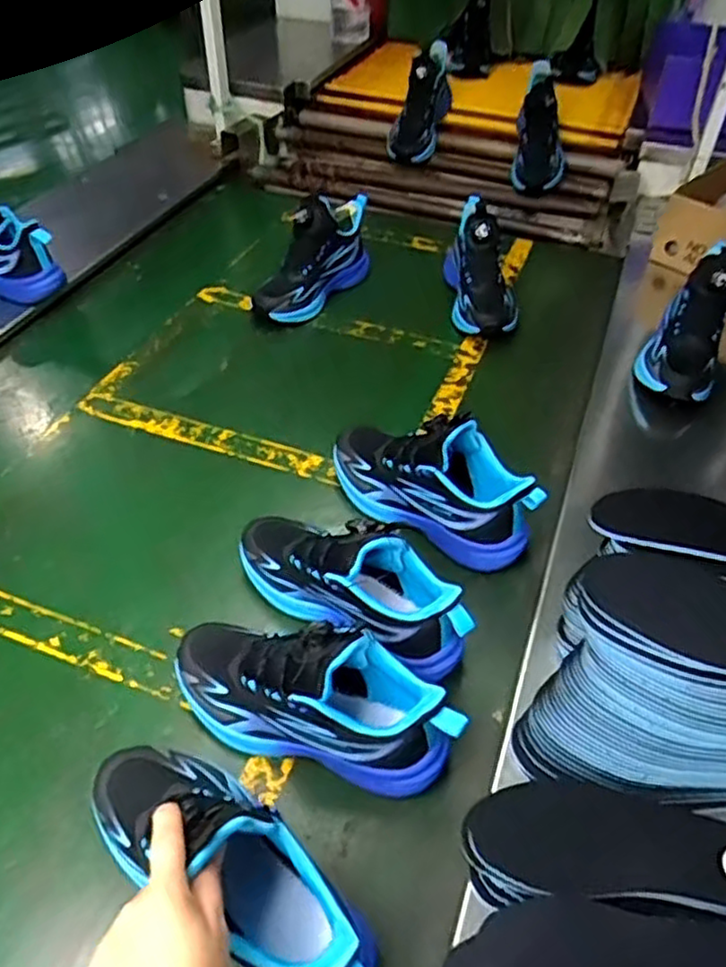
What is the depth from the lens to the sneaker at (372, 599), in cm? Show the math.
Opposite edges: (244, 527), (469, 633)
Actual size across the line of sight ≈ 22.4 cm
Size in the image = √((469 − 244)² + (633 − 527)²) = 249 px
Focal length ≈ 700 px
Distance = focal length × actual size / size in the image = 700 × 22.4 / 249 = 63.0 cm
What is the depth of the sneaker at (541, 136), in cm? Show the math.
Opposite edges: (548, 60), (532, 196)
Actual size across the line of sight ≈ 23.8 cm
Size in the image = √((548 − 532)² + (196 − 60)²) = 137 px
Distance = focal length × actual size / size in the image = 700 × 23.8 / 137 = 121.6 cm
